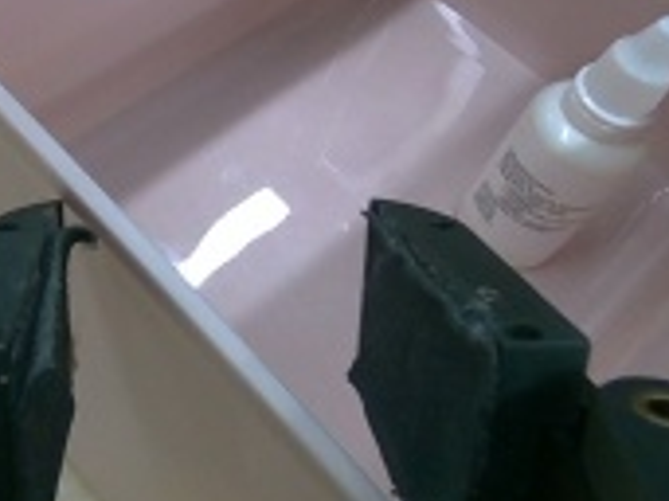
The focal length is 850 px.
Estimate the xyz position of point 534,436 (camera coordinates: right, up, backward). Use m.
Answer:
(0.015, -0.015, -0.073)

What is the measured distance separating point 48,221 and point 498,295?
46mm

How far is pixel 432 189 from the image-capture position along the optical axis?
277 mm

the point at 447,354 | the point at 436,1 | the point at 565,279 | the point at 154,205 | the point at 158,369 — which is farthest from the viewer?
the point at 436,1

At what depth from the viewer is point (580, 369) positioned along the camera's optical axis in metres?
0.073

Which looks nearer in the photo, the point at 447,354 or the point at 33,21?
the point at 447,354

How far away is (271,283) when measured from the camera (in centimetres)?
24.2

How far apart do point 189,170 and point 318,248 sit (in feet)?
0.148

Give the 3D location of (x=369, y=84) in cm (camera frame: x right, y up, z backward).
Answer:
(1.1, 5.6, -29.3)

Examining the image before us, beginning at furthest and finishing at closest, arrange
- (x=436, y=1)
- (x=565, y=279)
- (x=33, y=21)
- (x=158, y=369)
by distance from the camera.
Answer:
(x=436, y=1), (x=565, y=279), (x=33, y=21), (x=158, y=369)

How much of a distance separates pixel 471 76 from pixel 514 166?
0.242 feet

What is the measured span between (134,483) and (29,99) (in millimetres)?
110

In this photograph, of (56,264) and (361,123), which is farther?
(361,123)

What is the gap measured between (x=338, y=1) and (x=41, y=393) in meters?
0.260

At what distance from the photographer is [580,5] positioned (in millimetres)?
294

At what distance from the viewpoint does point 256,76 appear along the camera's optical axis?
0.920ft

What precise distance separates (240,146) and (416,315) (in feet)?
0.616

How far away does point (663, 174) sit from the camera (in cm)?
30.5

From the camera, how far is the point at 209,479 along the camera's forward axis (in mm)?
111

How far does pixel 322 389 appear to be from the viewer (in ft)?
0.759

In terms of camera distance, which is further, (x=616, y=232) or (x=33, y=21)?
(x=616, y=232)

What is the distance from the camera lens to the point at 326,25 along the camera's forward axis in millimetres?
302

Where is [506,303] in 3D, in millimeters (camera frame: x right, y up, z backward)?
(14, -4, -78)
